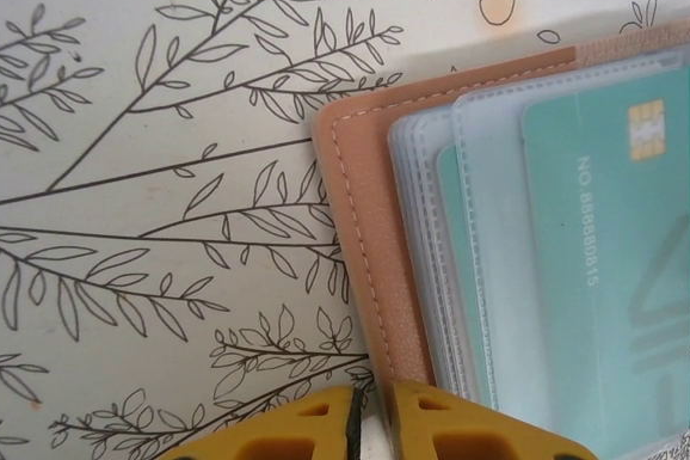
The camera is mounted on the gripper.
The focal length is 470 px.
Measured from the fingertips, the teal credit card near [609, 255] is 57 millimeters away.
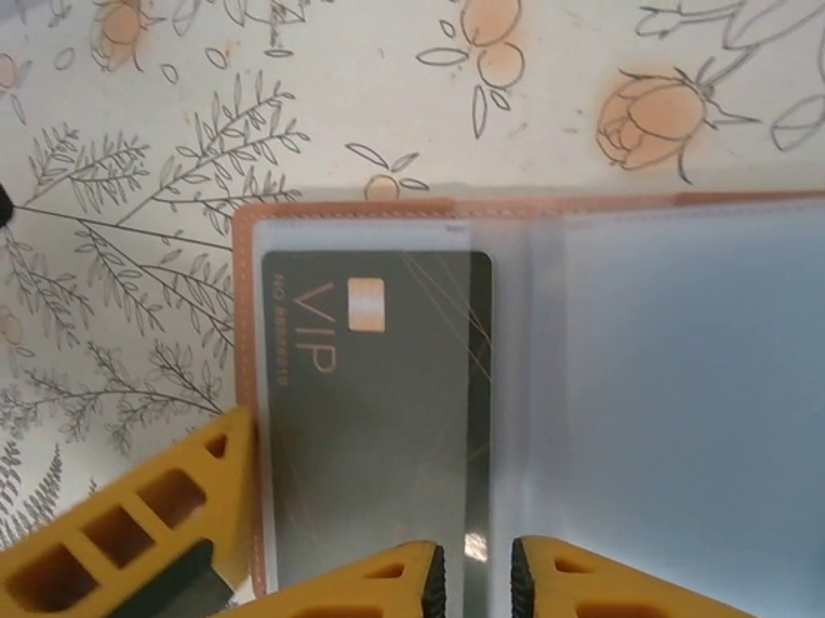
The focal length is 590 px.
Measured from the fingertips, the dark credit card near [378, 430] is 42 millimeters away.
